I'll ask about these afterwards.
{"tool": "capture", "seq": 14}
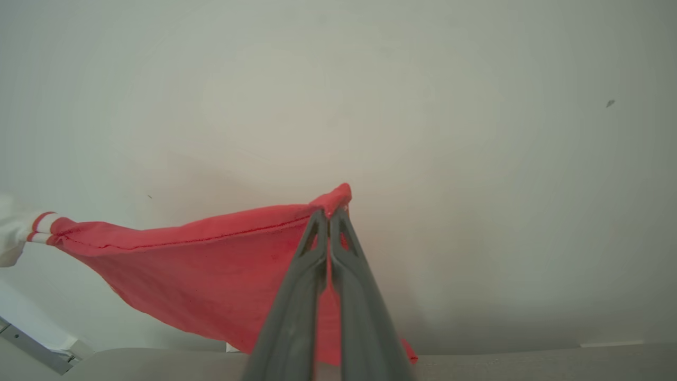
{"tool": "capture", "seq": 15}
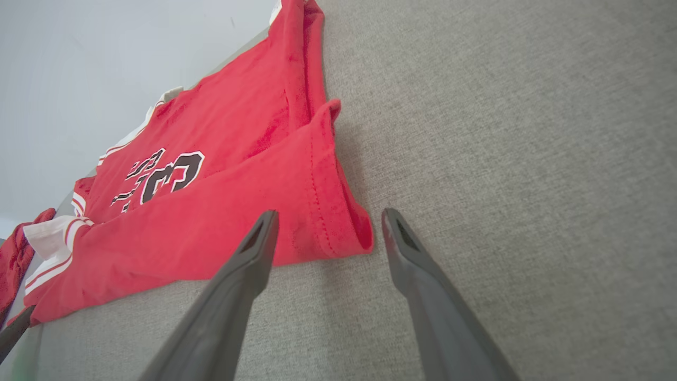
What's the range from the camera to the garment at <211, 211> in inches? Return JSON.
{"answer_in": 6.1}
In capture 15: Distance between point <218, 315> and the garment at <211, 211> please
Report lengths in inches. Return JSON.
{"answer_in": 4.0}
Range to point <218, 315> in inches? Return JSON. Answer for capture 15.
{"answer_in": 2.5}
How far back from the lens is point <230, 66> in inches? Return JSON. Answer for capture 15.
{"answer_in": 11.2}
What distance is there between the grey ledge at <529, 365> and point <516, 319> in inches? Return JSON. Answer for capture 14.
{"answer_in": 4.0}
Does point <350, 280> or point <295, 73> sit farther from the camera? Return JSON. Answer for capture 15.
{"answer": "point <295, 73>"}
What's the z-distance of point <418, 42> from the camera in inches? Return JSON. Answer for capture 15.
{"answer_in": 6.4}
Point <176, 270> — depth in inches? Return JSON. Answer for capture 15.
{"answer_in": 6.5}
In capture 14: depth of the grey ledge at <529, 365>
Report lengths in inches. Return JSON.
{"answer_in": 11.6}
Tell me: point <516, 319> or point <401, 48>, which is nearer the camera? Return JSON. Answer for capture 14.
{"answer": "point <401, 48>"}
